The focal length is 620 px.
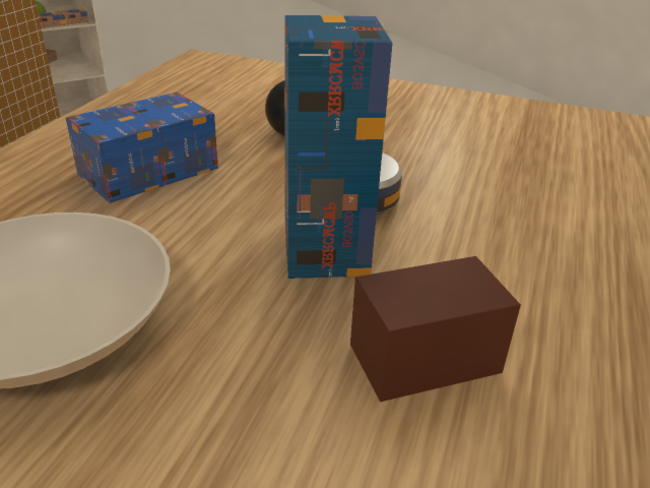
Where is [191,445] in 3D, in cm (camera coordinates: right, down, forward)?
(-7.8, 11.8, 36.2)

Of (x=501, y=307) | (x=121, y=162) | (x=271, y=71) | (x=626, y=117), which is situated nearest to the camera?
(x=501, y=307)

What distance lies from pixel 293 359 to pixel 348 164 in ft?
0.47

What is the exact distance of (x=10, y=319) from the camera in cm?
44.1

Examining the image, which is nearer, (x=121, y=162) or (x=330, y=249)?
(x=330, y=249)

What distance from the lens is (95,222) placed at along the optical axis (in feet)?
1.61

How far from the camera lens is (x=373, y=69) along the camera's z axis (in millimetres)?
409

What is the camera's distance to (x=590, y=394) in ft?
1.33

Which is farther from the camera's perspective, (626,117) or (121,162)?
(626,117)

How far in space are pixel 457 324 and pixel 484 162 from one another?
1.176 ft

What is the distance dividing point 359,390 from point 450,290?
8.8 centimetres

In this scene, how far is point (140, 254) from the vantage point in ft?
1.55

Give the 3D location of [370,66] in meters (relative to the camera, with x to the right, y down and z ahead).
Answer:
(0.030, -0.117, 0.408)

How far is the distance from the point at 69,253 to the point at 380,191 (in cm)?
27.2

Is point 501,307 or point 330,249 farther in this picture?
point 330,249

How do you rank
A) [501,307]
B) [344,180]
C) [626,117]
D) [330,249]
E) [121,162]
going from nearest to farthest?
[501,307]
[344,180]
[330,249]
[121,162]
[626,117]

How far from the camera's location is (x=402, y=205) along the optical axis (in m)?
0.60

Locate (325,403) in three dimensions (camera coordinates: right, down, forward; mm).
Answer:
(0, 101, 392)

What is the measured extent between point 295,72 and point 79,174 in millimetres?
322

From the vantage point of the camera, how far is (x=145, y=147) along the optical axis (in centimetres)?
58.7

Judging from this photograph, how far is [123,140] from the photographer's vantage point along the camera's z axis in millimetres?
569

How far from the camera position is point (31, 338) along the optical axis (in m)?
0.43

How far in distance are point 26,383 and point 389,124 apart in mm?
537
